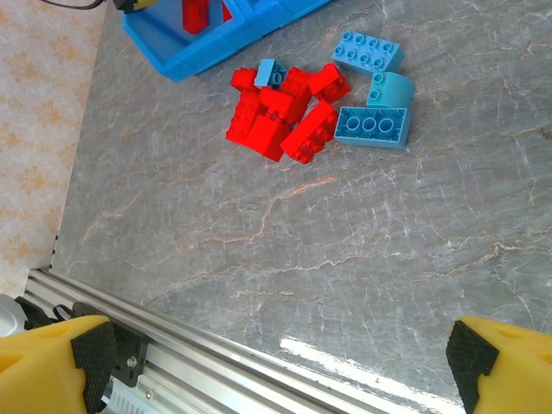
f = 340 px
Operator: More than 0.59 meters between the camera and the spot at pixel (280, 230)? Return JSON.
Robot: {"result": false}
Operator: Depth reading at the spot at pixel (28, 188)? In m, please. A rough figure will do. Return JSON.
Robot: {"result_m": 0.68}
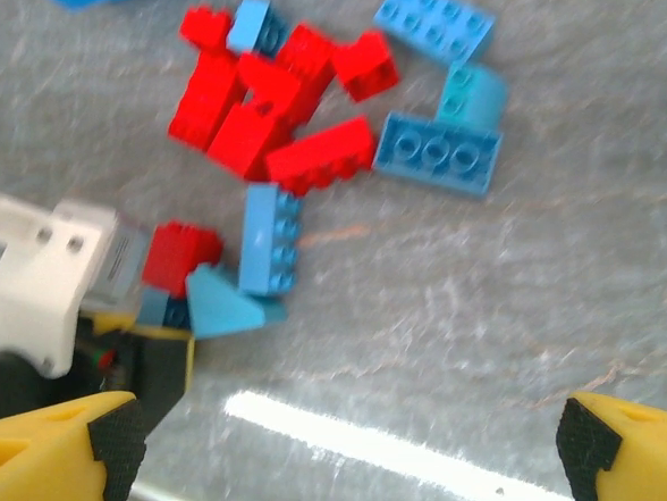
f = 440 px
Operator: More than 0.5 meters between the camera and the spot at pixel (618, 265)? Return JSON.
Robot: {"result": false}
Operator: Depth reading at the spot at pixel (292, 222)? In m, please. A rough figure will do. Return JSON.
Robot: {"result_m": 0.28}
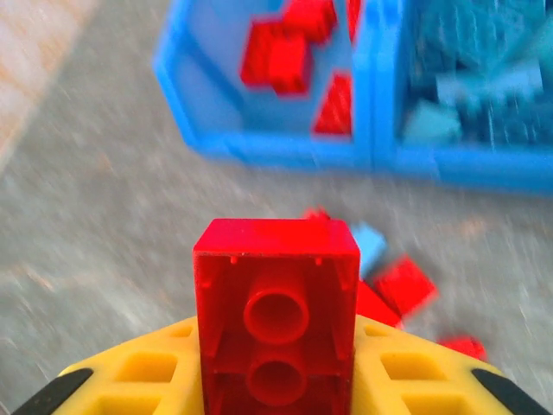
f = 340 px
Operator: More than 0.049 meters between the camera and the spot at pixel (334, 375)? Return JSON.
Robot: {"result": true}
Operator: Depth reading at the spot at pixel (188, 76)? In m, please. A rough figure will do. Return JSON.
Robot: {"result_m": 0.26}
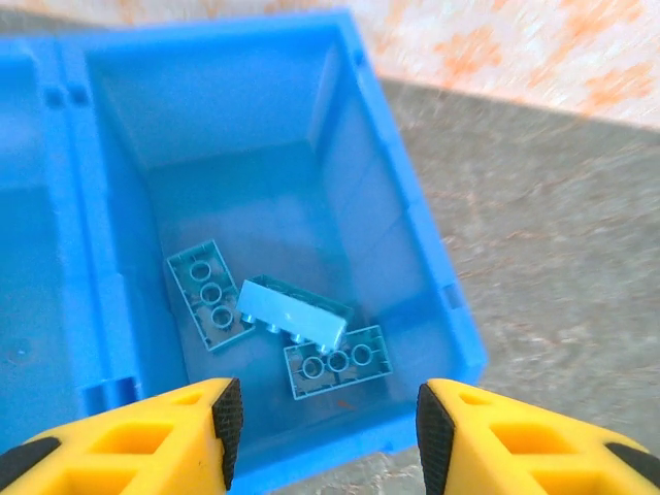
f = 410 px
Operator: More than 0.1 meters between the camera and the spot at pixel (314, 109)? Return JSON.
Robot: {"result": true}
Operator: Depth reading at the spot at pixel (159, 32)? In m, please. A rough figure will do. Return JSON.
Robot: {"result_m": 0.20}
